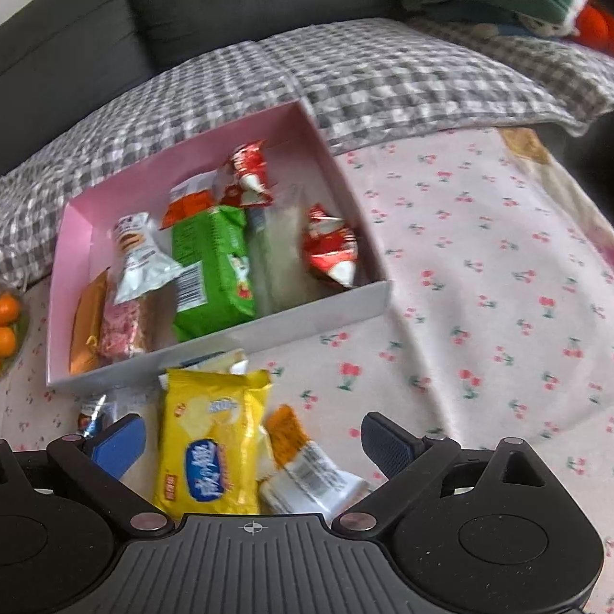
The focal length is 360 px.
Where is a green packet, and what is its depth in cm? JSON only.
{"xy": [215, 296], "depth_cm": 21.9}
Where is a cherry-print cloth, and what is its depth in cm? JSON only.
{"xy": [505, 331], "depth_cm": 18.9}
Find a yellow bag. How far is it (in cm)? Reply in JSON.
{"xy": [212, 418], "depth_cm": 18.9}
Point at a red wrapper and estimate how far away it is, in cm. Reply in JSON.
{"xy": [329, 247], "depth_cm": 21.1}
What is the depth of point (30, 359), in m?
0.347
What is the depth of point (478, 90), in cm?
26.6
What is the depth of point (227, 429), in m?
0.184
